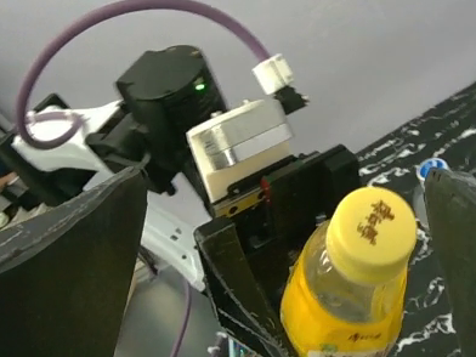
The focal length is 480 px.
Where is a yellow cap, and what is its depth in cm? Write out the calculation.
Pixel: (370, 230)
Endpoints: (351, 279), (391, 192)
Apparent span = sqrt((391 - 351)^2 + (279 - 192)^2) = 96 px
Physical span: about 3.3 cm
Distance from the camera = focal length * physical span / apparent span = 480 * 3.3 / 96 = 16.5 cm
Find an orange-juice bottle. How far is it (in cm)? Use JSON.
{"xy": [344, 295], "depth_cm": 18.4}
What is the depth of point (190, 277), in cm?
59.1
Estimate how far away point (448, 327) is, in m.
0.541
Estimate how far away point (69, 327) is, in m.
0.097
